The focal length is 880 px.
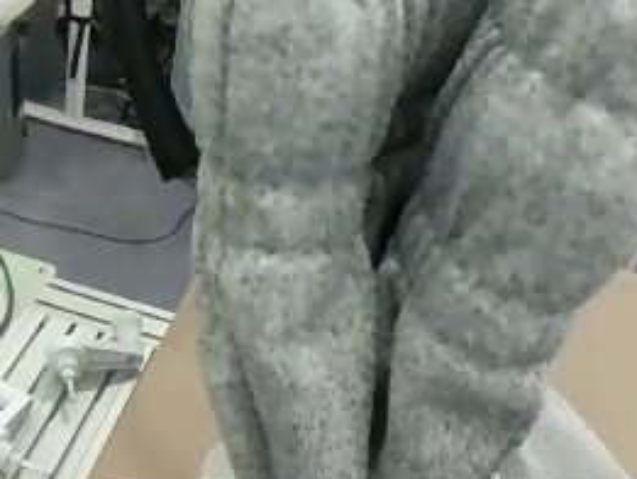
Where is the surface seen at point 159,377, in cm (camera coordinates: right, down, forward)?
(-11.6, 10.2, 63.6)

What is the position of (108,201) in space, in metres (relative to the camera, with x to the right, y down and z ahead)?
(-0.575, -0.097, 2.376)

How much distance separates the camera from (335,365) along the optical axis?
79mm

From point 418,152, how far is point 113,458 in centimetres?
52.6

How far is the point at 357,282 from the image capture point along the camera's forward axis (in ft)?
0.26

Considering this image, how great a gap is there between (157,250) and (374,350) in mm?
2202

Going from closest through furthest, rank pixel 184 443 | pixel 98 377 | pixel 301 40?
pixel 301 40 → pixel 184 443 → pixel 98 377

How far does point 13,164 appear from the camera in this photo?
2368 millimetres

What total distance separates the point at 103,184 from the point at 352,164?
8.032 feet

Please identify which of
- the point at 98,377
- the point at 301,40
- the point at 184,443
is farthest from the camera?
the point at 98,377

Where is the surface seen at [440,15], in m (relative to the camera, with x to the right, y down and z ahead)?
(0.011, -0.020, 0.075)

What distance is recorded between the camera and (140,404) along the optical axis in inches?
24.04

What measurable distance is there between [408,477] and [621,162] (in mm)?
36

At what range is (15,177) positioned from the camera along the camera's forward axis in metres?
2.37

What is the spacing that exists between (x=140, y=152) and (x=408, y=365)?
259.2 centimetres

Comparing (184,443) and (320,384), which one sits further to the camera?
(184,443)

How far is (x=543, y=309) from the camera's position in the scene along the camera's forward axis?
0.251ft

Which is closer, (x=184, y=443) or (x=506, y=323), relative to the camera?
(x=506, y=323)

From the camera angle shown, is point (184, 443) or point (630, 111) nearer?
point (630, 111)

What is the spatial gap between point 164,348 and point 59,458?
0.541 feet

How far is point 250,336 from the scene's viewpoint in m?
0.08

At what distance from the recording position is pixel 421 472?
0.08 metres

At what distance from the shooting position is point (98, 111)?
2.72 m
